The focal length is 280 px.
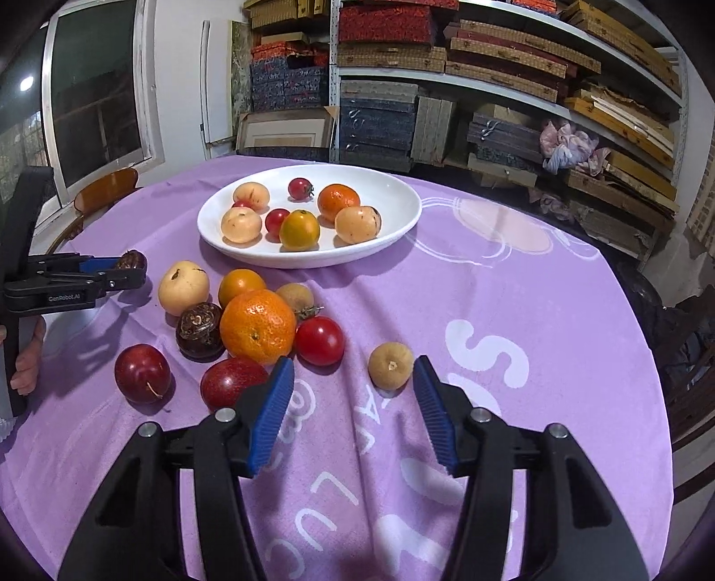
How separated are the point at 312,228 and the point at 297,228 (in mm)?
13

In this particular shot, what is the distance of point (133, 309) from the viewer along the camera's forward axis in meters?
0.20

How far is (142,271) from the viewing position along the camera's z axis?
193 millimetres

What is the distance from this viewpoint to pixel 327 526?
0.10 meters

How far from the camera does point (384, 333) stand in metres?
0.20

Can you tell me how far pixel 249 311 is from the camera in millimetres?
151

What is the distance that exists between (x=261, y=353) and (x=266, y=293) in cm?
3.7

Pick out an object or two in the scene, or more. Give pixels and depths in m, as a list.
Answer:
- tomato (320, 341): 0.161 m
- pale pear (183, 287): 0.179 m
- large mandarin (258, 326): 0.148 m
- small brown longan (390, 364): 0.151 m
- smaller orange (241, 284): 0.180 m

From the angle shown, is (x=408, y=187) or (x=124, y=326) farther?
(x=408, y=187)

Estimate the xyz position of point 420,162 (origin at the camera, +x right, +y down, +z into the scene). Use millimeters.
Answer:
(338, -664, 1241)

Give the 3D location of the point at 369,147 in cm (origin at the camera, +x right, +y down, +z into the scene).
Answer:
(8.5, -76.3, 128.9)

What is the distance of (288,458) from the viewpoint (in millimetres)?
126

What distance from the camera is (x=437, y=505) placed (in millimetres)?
105

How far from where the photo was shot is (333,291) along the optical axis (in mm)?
226

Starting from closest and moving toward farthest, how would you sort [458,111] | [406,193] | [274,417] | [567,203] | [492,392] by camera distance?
[274,417]
[492,392]
[406,193]
[567,203]
[458,111]

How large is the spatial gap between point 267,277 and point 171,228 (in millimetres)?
206

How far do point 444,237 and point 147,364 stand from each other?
31.1 cm

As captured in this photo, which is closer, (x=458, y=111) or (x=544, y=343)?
(x=544, y=343)
